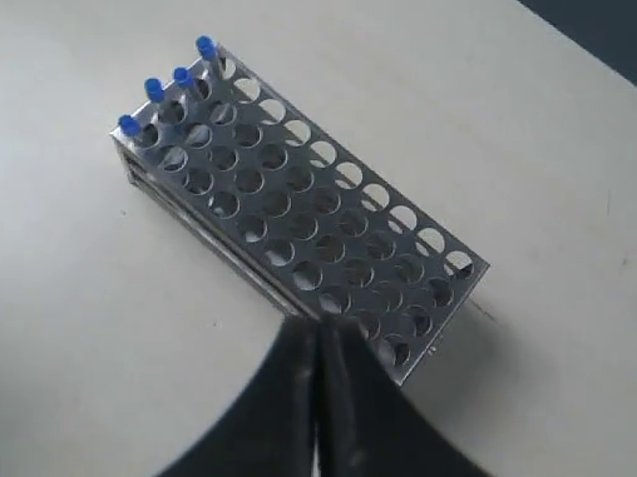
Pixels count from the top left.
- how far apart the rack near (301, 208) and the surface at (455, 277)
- 4.8 in
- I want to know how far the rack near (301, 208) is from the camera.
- 17.6 in
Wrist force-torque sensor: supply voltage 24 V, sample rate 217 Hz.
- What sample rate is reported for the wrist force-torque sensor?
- The reported sample rate is 217 Hz.
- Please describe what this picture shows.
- A metal rack with rows of round holes rests on a pale surface, with four blue-topped items along one end and a blurred dark shape in the foreground.
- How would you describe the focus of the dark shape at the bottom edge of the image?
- Blurry and out of focus.
